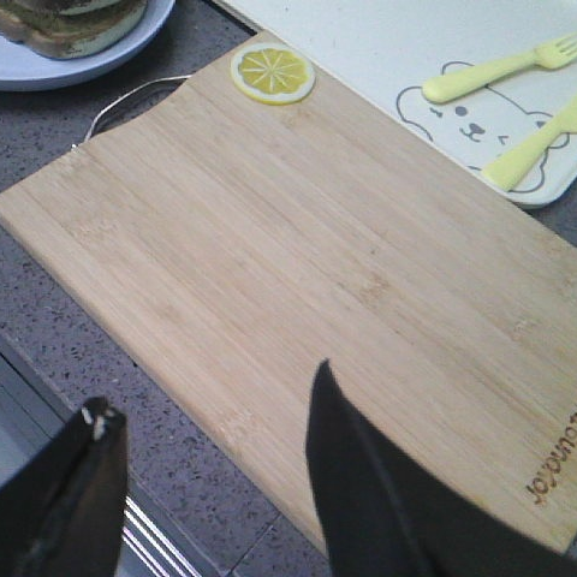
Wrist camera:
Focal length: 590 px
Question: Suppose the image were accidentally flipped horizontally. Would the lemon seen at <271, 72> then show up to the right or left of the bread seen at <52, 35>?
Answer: left

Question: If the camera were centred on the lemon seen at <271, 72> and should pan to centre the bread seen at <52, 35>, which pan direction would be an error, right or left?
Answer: right

